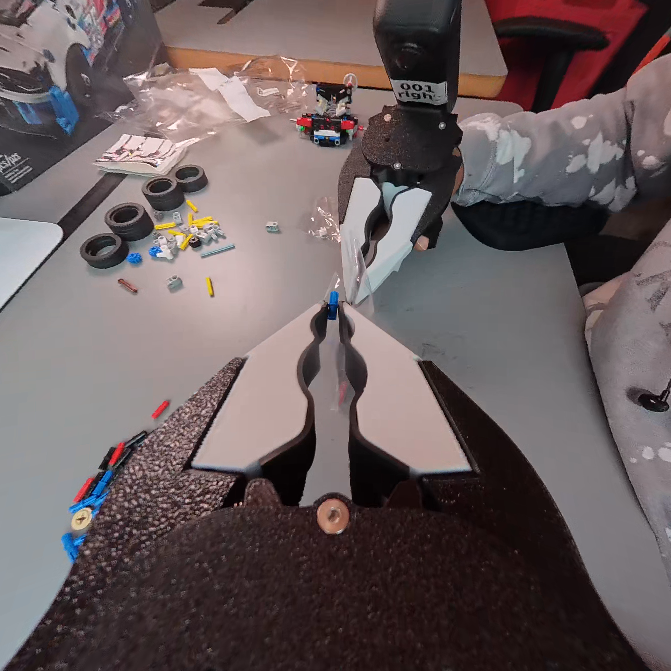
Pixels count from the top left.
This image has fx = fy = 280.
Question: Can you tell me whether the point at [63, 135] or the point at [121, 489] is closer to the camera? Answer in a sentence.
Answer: The closer one is the point at [121, 489].

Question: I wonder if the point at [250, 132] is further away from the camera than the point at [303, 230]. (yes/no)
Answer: yes

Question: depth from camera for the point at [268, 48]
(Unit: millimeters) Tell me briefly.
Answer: Around 543 millimeters.

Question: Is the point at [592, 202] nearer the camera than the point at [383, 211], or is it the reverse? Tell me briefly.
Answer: Closer: the point at [383, 211]

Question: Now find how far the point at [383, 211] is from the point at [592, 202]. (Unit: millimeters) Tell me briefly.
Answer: Just about 284 millimeters.

